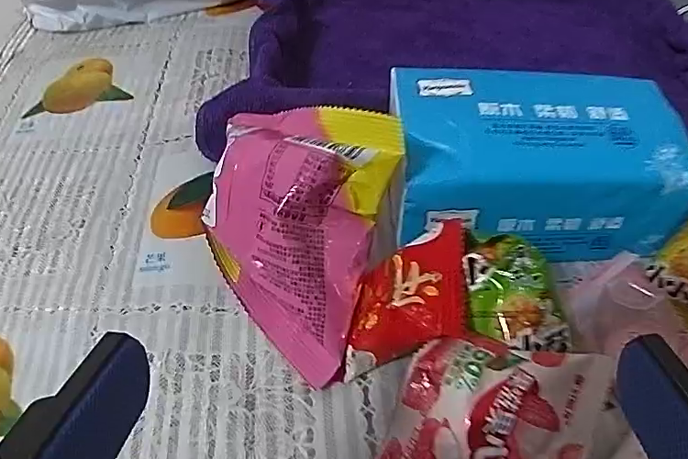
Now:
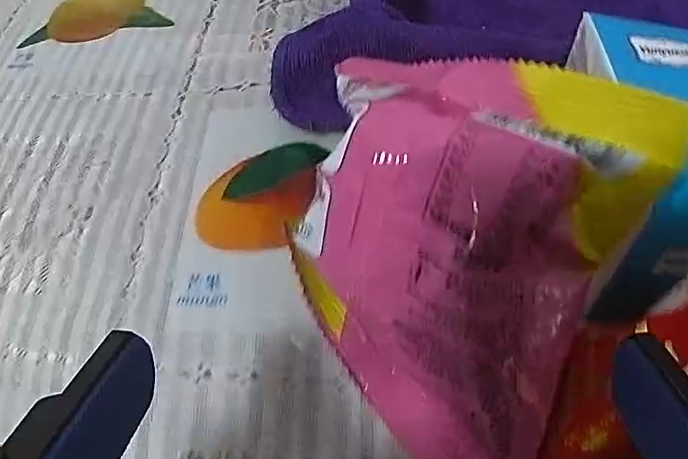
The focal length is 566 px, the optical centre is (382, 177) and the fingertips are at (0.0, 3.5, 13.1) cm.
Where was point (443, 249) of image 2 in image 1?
[270, 210]
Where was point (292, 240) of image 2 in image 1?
[205, 226]
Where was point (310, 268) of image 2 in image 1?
[216, 241]
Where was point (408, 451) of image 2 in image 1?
[275, 345]
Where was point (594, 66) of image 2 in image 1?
[393, 103]
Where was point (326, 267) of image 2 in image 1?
[220, 236]
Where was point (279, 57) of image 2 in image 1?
[200, 117]
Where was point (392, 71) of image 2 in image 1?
[260, 119]
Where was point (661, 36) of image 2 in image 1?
[445, 76]
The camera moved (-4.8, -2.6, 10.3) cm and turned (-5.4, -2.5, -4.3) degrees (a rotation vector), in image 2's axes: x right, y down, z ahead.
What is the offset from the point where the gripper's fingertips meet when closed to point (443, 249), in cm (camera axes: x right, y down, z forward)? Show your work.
In image 1: (270, 210)
Lens distortion: small
Corrected for the turn = (270, 210) rotated by (5.4, 2.5, 4.3) degrees = (295, 149)
Parallax in x = 295 - 443 = -148 px
Pixels from centre = 295 - 382 = -87 px
Depth = (focal length × move right - pixels from centre × move ahead) / parallax = (566 × (-4.8) - (-87) × 10.3) / (-148) = (-2716.8 - (-896.1)) / (-148) = -1820.7 / (-148) = 12.3 cm
Right of the camera = (x - centre x) × depth / focal length = (443 - 382) × 12.3 / 566 = 1.3 cm
Down from the camera = (y - centre y) × depth / focal length = (249 - 177) × 12.3 / 566 = 1.6 cm
Offset = (right, down, depth) - fingertips = (1.3, 1.6, 12.3) - (0.0, 3.5, 13.1) = (1.3, -1.9, -0.8) cm
Is that point where the fingertips would close? no
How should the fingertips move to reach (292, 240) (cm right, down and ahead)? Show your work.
In image 1: (205, 226)
Lens distortion: small
Corrected for the turn = (205, 226) rotated by (5.4, 2.5, 4.3) degrees = (231, 160)
Parallax in y = 160 - 240 = -80 px
Pixels from centre = 160 - 177 = -17 px
Depth = (focal length × move down - pixels from centre × move ahead) / parallax = (566 × (-2.6) - (-17) × 10.3) / (-80) = (-1471.6 - (-175.1)) / (-80) = -1296.5 / (-80) = 16.2 cm
Right of the camera = (x - centre x) × depth / focal length = (292 - 382) × 16.2 / 566 = -2.6 cm
Down from the camera = (y - centre y) × depth / focal length = (240 - 177) × 16.2 / 566 = 1.8 cm
Offset = (right, down, depth) - fingertips = (-2.6, 1.8, 16.2) - (0.0, 3.5, 13.1) = (-2.6, -1.7, 3.1) cm
Is that point where the fingertips would close? no
